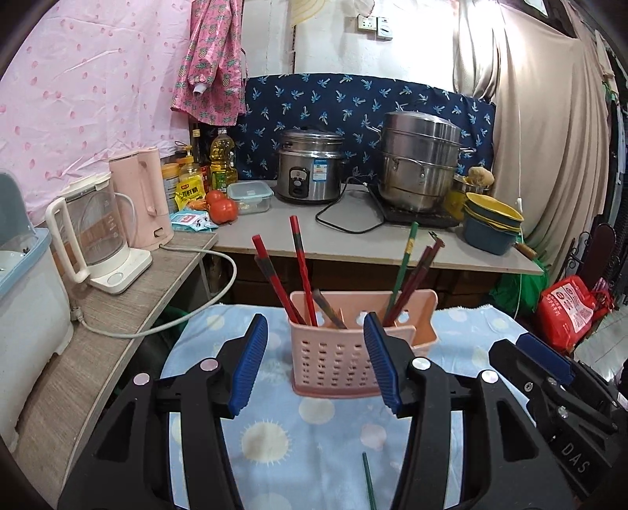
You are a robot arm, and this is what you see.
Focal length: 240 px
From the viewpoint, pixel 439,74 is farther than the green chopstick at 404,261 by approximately 556 millimetres.
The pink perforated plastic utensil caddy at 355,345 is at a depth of 252 millimetres.
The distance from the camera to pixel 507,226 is 560 millimetres.
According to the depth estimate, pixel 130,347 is 267 millimetres from the camera.
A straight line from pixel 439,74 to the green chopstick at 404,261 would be 1191 millimetres long.
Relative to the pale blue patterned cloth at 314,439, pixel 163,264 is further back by 214 millimetres.
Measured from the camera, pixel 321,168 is 781 millimetres away.
